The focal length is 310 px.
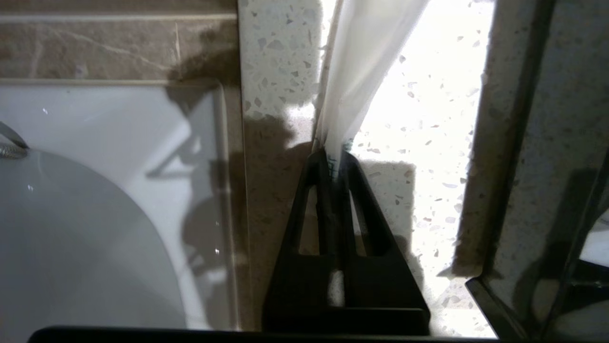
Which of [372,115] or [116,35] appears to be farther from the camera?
[116,35]

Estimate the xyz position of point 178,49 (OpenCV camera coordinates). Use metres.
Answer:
(-0.150, -0.146, 0.364)

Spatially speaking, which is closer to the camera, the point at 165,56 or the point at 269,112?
the point at 269,112

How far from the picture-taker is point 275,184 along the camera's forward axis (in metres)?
0.141

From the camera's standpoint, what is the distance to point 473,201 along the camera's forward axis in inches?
5.53

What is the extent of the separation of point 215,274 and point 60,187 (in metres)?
0.240

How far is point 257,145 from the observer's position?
0.137 metres

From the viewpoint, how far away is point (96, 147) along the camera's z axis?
37.2cm

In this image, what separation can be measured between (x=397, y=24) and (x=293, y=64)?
44 millimetres

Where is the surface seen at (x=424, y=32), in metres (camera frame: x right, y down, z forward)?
(0.048, -0.056, 0.123)

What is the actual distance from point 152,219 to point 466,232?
376mm

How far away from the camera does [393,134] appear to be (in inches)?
5.26

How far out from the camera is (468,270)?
15.0 centimetres

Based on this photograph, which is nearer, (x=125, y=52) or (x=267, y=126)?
(x=267, y=126)

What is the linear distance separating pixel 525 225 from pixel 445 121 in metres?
0.053

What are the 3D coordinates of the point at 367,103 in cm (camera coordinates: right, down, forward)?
(2.6, -2.9, 12.9)

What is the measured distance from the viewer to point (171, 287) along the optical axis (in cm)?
42.3

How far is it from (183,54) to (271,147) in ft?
0.961

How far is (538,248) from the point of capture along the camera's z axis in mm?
115

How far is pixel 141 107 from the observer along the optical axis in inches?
14.11

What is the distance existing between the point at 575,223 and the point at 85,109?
44.4 cm
